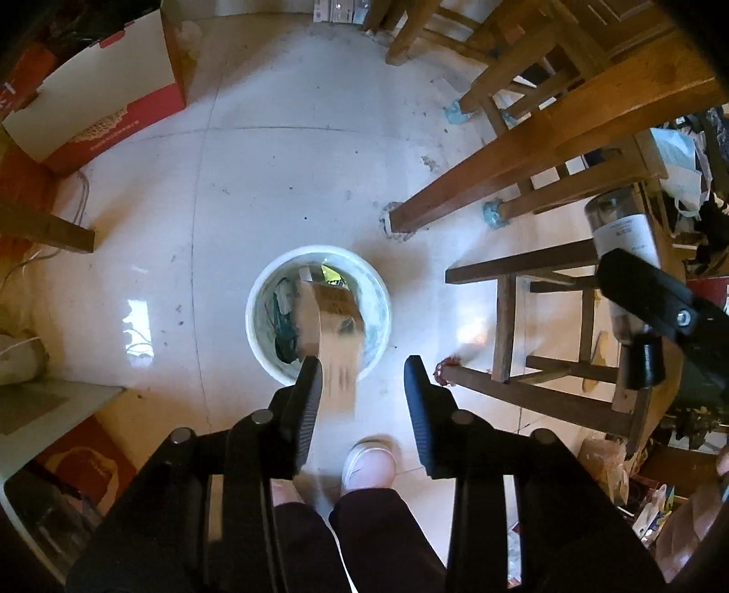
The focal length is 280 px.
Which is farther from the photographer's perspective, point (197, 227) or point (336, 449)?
point (336, 449)

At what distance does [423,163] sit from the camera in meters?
0.59

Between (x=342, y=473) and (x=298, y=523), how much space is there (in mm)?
169

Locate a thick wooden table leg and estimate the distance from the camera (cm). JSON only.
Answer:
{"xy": [456, 196], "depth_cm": 34.5}

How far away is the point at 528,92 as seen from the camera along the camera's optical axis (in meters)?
0.51

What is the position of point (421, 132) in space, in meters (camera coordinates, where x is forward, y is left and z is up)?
(0.592, -0.139, 0.394)

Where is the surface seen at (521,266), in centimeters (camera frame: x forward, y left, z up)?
(37.6, -23.7, 4.1)

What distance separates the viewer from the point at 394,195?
21.98 inches

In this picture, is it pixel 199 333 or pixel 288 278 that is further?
pixel 199 333

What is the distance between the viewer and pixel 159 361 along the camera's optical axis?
0.40m

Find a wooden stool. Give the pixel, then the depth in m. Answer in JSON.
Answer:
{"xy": [547, 319], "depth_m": 0.701}

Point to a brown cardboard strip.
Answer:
(331, 319)

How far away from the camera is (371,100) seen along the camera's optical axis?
1.819 ft

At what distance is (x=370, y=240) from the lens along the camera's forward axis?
1.765 ft

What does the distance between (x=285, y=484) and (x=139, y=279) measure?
0.47m

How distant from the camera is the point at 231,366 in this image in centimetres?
44.7

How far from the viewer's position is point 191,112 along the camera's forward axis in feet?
1.40

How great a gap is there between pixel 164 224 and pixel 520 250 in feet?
2.75

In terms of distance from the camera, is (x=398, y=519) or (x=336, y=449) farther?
(x=336, y=449)

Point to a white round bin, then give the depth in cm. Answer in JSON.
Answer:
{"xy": [255, 315], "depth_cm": 31.8}

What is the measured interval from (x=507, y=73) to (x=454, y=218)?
0.38 metres
